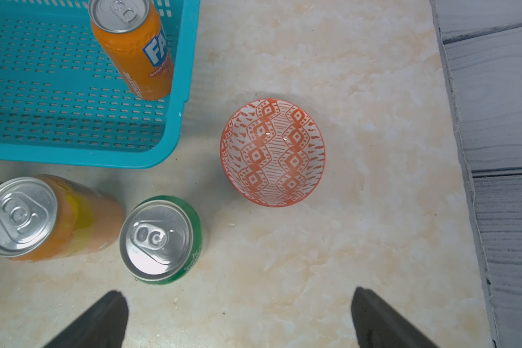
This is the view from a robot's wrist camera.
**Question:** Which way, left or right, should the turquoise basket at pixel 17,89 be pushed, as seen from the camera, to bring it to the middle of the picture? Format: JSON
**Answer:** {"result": "right"}

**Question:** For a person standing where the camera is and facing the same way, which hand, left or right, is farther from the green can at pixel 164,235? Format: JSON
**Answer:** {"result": "right"}

